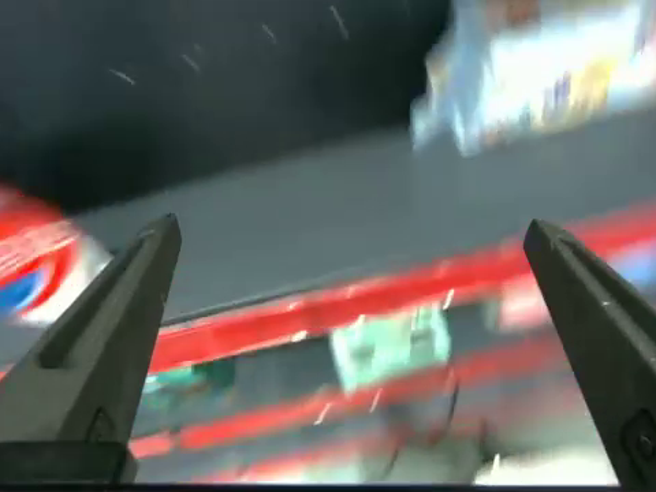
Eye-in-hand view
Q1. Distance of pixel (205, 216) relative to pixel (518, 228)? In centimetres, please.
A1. Just about 26.8cm.

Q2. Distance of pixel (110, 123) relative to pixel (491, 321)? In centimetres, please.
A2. Just about 61.8cm.

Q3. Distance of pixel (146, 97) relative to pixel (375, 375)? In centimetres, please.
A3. Just about 49.2cm.

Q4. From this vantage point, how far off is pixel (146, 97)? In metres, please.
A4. 0.493m from the camera.

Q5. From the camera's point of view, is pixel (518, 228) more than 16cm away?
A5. yes

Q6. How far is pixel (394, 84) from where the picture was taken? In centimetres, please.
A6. 45.8cm from the camera.

